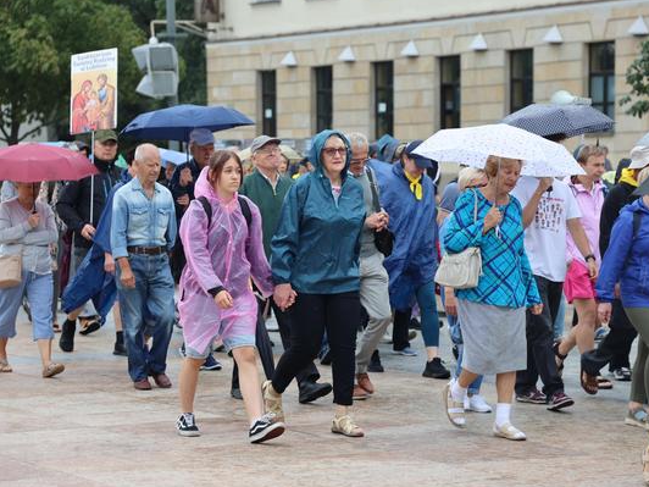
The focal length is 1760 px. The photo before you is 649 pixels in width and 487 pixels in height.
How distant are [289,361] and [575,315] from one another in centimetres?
577

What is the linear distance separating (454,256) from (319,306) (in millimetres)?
867

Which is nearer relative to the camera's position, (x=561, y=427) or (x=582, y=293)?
(x=561, y=427)

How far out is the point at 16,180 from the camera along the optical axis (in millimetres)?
13481

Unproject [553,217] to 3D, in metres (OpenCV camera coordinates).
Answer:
(1.57, -0.18, 12.04)

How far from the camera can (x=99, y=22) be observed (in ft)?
135

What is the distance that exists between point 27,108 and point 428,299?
29758mm

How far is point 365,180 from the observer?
11.8m

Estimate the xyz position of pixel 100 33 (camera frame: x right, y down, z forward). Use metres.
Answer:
(-5.26, -4.93, 41.34)

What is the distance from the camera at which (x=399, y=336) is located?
1546cm

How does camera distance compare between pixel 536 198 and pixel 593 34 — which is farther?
pixel 593 34

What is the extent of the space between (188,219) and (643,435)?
310cm

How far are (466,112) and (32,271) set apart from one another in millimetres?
27595

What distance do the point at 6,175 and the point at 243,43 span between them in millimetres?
34515

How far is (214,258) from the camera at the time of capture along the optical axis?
1051 cm

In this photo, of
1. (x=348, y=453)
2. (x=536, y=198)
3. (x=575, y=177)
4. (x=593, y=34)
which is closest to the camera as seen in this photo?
(x=348, y=453)

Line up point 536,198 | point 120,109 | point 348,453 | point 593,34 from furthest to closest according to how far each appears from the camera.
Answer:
point 120,109 → point 593,34 → point 536,198 → point 348,453

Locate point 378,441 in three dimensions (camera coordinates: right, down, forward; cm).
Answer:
(32, 117, 1041)

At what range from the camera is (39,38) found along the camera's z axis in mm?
39810

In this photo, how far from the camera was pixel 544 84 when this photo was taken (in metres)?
38.6

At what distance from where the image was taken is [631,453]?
10.1 meters

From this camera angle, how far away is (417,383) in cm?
1331
